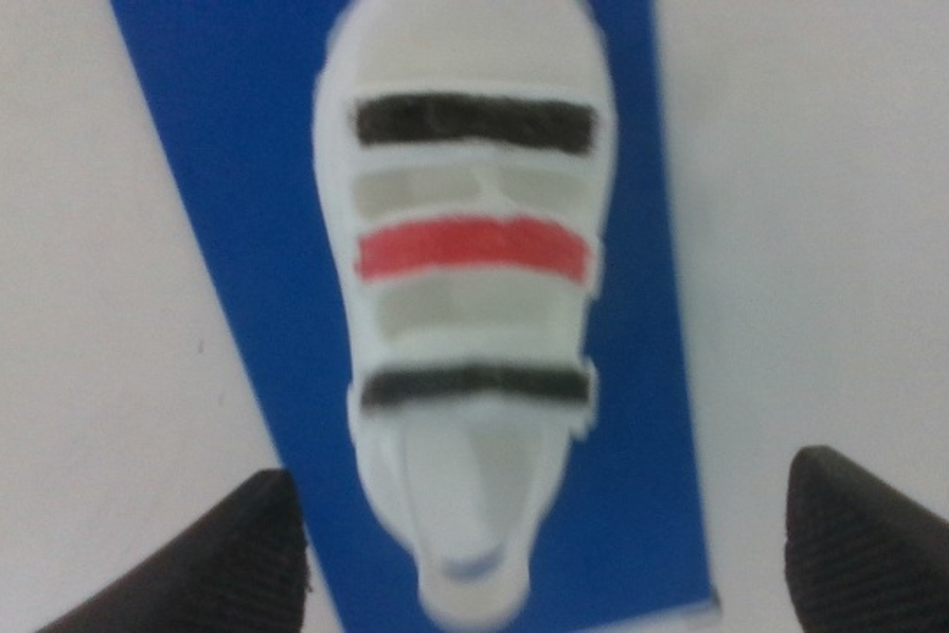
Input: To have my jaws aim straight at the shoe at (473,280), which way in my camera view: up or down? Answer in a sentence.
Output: As shown by the wrist cam, the gripper reaches the shoe at (473,280) in aim by moving up.
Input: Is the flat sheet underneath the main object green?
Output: No, the flat sheet underneath it is blue.
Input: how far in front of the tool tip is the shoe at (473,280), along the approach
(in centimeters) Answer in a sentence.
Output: Measured along the approach axis, the fingertips are short of the shoe at (473,280) by 1.1 cm.
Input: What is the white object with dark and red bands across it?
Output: It looks like a white shoe, similar to a strappy sandal.
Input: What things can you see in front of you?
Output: A striped white shoe, a blue sheet, a pale surface and your two dark gripper fingers.
